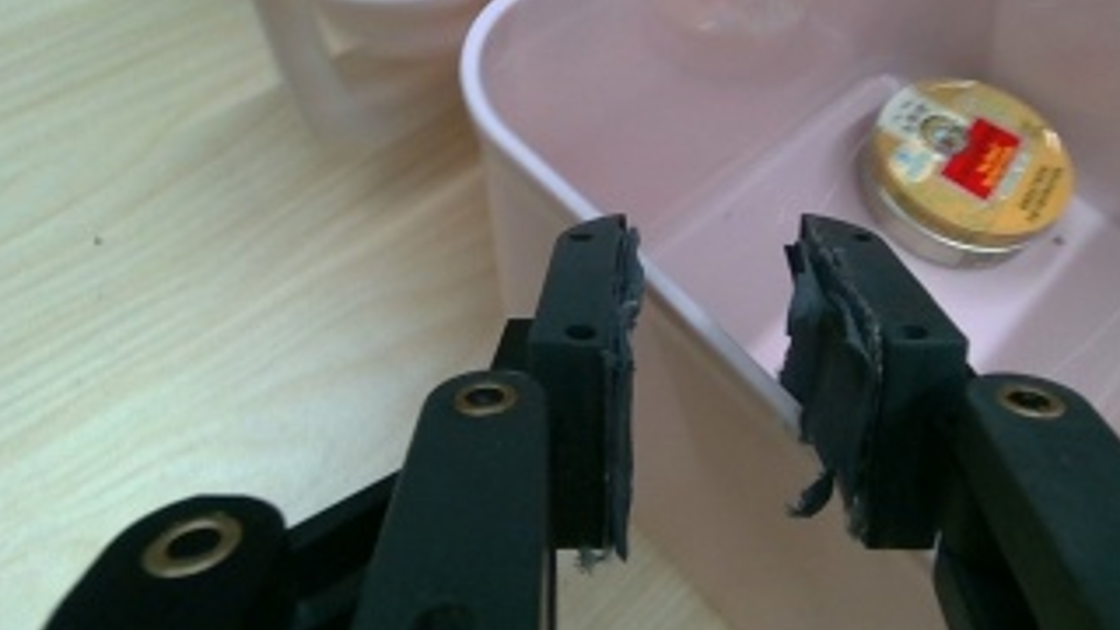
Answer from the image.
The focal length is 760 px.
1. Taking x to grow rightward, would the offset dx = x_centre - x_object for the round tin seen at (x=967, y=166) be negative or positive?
negative
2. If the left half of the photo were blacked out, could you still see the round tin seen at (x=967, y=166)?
yes
